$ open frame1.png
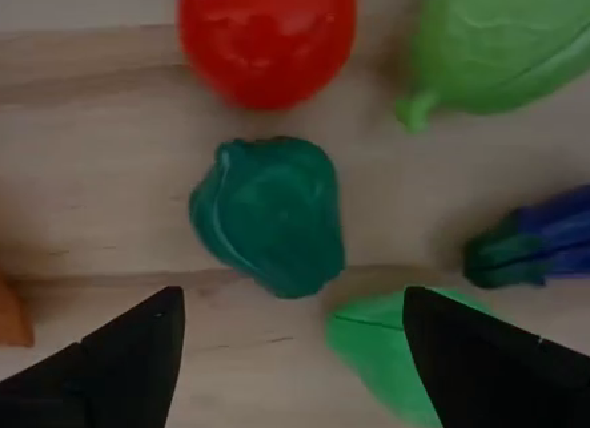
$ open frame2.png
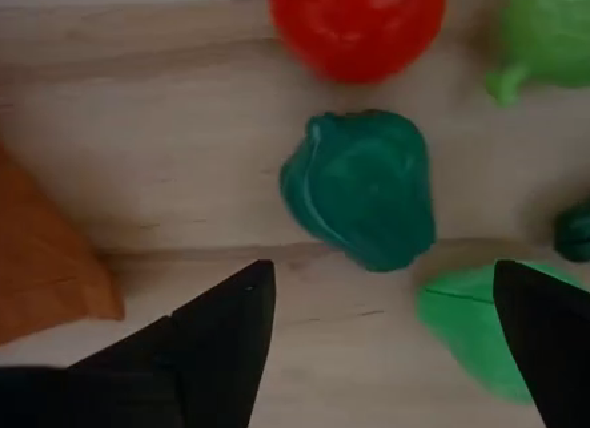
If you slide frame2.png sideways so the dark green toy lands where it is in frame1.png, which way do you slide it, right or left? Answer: Left.
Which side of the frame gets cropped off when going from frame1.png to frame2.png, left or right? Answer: Right.
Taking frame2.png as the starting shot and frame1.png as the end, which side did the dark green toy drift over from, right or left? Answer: Right.
